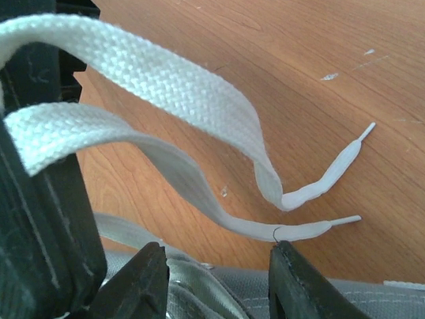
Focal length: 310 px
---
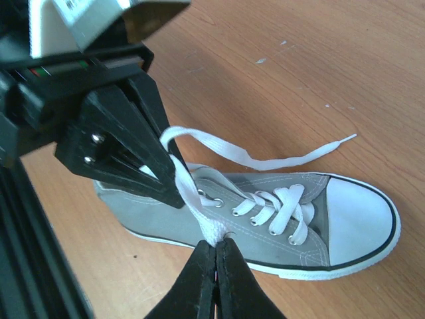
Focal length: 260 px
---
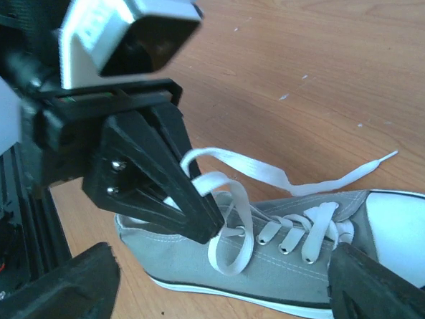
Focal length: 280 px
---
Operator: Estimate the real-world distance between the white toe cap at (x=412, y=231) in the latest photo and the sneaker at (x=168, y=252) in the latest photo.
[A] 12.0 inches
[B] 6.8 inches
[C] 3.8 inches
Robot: [B]
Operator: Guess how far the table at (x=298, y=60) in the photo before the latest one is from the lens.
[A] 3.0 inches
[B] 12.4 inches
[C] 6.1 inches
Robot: [B]
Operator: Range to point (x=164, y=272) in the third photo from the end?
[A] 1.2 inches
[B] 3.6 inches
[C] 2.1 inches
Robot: [B]
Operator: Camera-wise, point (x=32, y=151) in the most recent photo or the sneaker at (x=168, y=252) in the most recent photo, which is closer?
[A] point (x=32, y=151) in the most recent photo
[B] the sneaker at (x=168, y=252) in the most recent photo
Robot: [A]
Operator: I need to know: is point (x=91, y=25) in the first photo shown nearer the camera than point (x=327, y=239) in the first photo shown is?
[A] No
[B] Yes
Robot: [B]
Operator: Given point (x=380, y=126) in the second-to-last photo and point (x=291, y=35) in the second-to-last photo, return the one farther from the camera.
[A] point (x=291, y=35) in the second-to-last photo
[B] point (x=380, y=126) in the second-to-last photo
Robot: [A]
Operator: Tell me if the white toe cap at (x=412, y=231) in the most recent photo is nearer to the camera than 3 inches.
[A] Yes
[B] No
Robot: [B]
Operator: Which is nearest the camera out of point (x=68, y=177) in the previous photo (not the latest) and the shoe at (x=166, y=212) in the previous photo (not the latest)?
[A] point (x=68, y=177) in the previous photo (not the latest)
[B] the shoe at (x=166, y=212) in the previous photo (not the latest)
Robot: [B]
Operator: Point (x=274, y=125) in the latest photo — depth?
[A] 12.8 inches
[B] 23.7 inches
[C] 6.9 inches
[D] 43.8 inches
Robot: [A]
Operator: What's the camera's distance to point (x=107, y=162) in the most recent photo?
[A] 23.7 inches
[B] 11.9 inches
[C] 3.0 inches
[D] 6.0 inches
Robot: [D]
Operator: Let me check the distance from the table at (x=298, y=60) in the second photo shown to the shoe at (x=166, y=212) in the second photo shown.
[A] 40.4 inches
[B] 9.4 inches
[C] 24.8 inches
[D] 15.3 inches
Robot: [B]
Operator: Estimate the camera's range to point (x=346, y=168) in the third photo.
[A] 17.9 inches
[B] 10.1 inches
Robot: [B]
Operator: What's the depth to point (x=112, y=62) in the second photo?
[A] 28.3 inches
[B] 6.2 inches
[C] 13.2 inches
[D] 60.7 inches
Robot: [B]
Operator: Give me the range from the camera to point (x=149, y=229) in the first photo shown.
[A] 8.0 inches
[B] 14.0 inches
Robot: [A]
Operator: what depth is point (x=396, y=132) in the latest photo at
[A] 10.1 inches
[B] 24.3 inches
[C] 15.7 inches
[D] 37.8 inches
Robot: [A]
